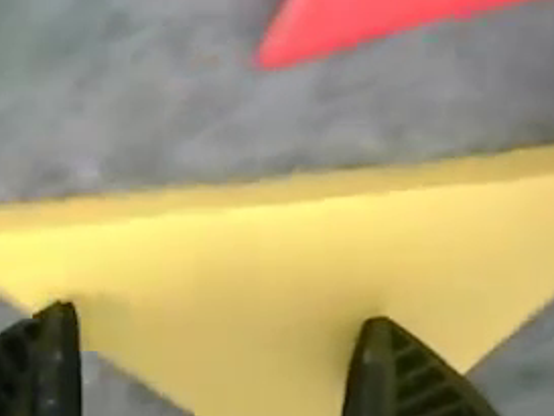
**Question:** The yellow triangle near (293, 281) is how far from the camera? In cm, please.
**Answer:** roughly 12.8 cm

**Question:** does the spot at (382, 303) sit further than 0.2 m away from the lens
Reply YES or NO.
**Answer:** NO

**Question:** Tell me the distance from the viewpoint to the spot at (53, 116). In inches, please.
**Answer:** roughly 4.6 in

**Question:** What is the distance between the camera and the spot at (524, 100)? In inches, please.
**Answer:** roughly 4.9 in

